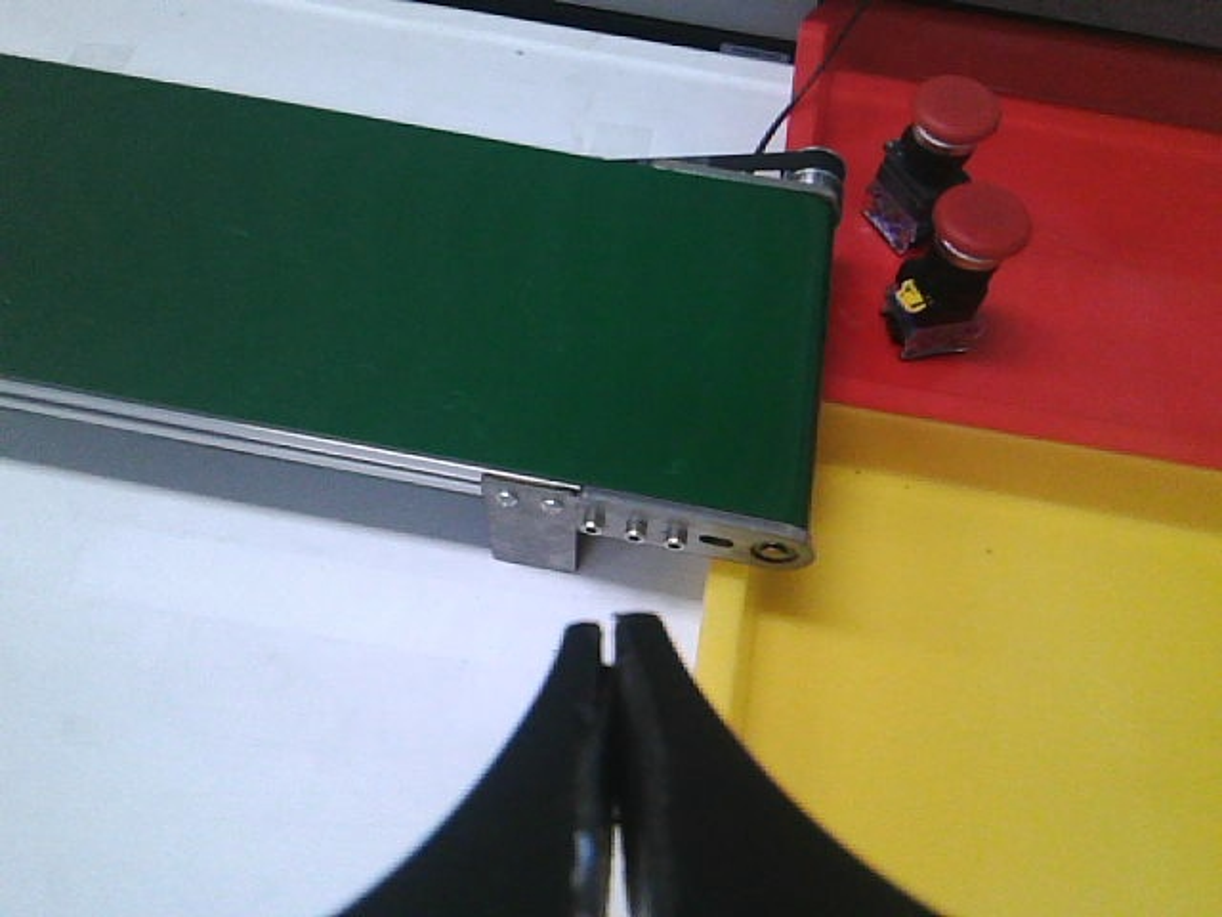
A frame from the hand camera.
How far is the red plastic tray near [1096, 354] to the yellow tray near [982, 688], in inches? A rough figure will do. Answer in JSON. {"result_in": 7}
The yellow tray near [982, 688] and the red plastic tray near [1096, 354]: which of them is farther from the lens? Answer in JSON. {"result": "red plastic tray"}
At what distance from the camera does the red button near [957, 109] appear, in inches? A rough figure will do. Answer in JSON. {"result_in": 16}
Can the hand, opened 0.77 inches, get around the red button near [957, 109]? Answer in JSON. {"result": false}
